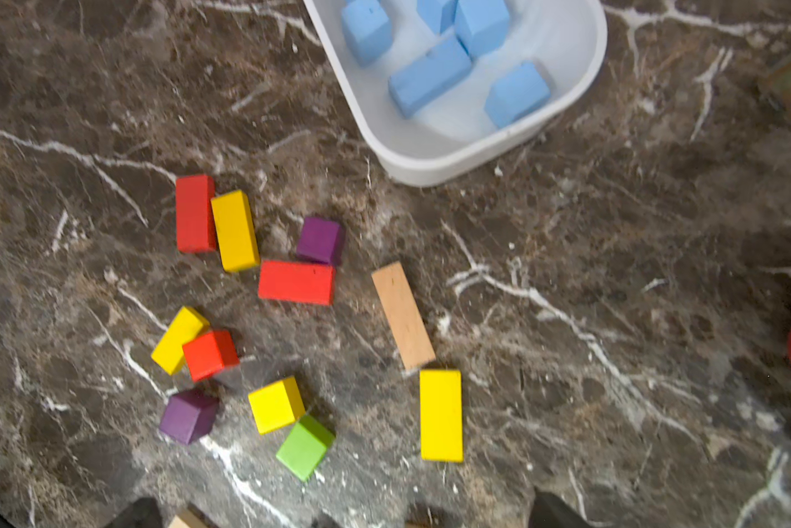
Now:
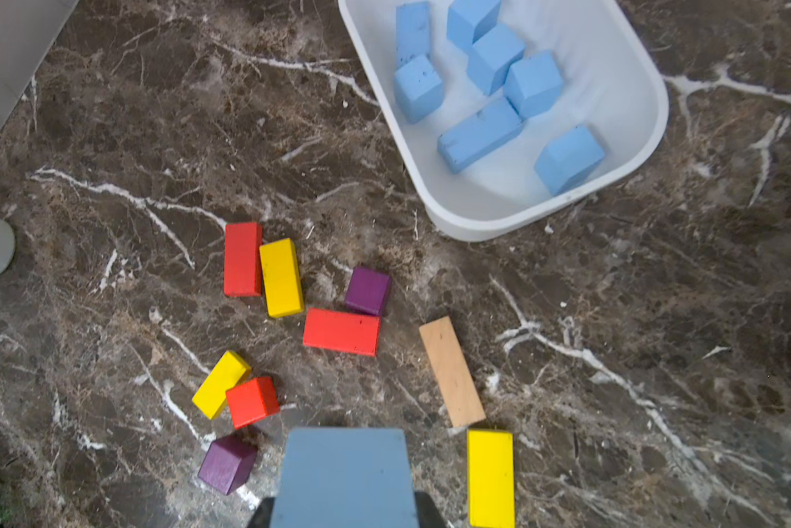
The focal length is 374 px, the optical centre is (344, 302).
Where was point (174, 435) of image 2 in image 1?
[136, 392]
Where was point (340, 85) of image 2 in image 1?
[289, 28]
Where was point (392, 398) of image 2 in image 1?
[348, 344]
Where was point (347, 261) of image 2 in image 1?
[300, 212]
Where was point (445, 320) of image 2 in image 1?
[396, 266]
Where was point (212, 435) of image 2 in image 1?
[173, 390]
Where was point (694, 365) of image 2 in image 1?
[633, 299]
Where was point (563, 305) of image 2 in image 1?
[512, 247]
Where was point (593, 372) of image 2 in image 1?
[539, 310]
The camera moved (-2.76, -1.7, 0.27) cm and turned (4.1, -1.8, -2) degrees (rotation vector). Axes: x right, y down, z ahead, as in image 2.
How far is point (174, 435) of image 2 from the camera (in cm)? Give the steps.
Same point in image 1: (136, 392)
Lens distortion: small, but non-square pixels can throw off triangulation
Estimated depth ≈ 33.2 cm
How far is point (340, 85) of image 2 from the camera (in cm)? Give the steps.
Same point in image 1: (289, 28)
Lens distortion: small, but non-square pixels can throw off triangulation
Estimated depth ≈ 35.3 cm
